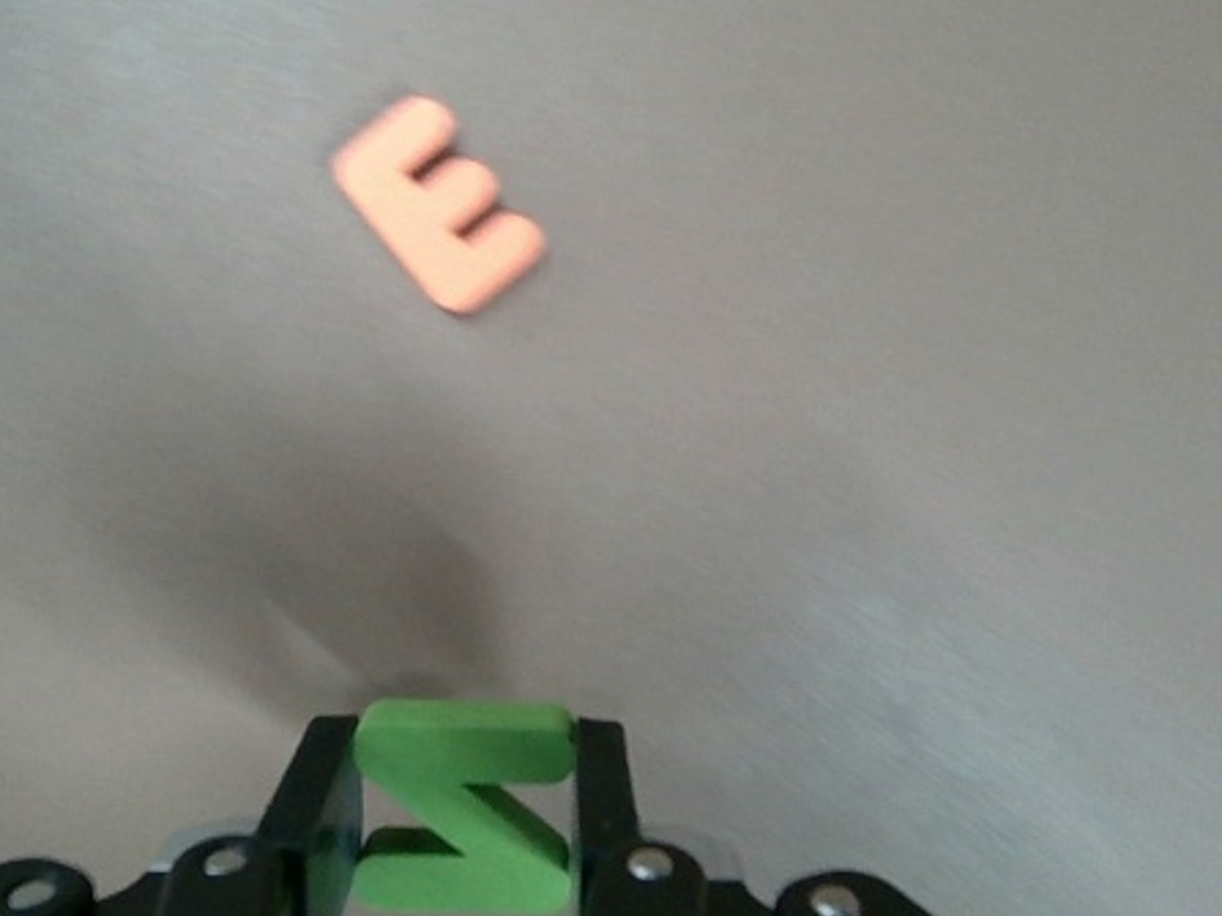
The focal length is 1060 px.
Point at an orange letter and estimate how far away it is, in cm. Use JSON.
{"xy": [463, 255], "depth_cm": 17.2}
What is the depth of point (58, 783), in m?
0.183
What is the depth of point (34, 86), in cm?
17.1
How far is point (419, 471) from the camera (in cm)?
18.3
